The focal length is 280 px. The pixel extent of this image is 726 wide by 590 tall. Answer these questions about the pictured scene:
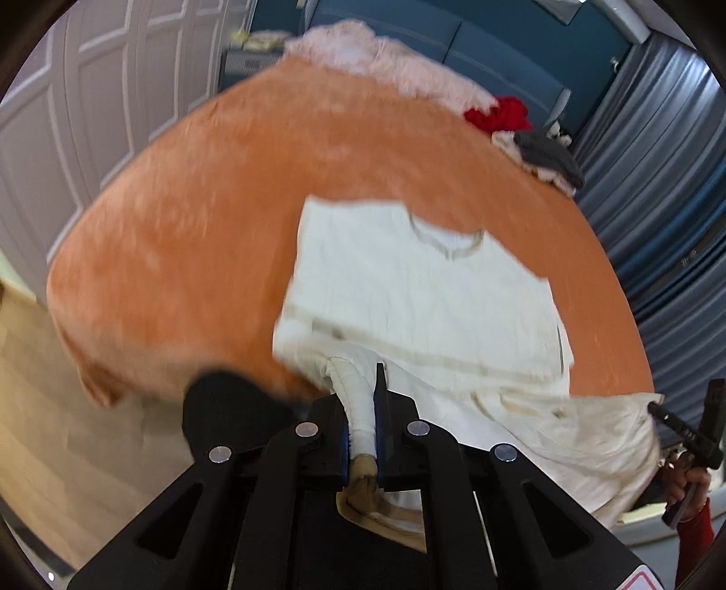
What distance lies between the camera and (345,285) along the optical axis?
0.343 meters

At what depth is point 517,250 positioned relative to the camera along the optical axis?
634 mm

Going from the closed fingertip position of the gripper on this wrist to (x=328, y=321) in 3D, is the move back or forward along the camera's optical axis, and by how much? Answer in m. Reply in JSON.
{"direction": "forward", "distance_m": 0.174}

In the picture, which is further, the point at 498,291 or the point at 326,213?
the point at 498,291

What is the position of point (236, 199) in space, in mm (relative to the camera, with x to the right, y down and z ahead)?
(-217, -178, 418)

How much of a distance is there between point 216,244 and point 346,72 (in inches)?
51.78

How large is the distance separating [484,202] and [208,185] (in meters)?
0.685

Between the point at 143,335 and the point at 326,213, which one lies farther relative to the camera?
the point at 326,213

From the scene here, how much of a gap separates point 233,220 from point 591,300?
38.52 inches

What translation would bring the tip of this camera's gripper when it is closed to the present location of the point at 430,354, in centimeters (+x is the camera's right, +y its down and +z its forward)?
(8.3, 2.7, 21.0)

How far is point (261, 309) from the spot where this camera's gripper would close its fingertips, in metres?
0.245

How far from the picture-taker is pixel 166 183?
386mm

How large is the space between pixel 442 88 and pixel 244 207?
1405 millimetres

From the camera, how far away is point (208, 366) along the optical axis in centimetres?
28.5

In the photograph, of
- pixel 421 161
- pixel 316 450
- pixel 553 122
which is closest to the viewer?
pixel 316 450

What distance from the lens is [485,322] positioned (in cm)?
41.7

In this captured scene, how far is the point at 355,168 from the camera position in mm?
579

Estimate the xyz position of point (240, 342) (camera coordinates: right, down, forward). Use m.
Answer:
(-0.145, 0.044, 0.307)

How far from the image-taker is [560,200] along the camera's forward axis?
42.88 inches

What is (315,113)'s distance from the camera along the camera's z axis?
0.687 m

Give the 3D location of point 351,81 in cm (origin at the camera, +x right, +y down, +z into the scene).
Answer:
(-5.8, -103.4, 100.1)

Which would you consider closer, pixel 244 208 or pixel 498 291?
pixel 244 208

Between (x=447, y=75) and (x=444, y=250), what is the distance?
141.5 centimetres

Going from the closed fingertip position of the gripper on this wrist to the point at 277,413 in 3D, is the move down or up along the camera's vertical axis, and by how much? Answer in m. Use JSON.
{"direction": "down", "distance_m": 0.085}

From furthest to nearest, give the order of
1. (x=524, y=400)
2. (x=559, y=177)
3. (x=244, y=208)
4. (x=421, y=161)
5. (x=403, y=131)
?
1. (x=559, y=177)
2. (x=403, y=131)
3. (x=421, y=161)
4. (x=244, y=208)
5. (x=524, y=400)

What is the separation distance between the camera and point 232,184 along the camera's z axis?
0.434 m

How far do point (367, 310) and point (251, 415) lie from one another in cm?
18.0
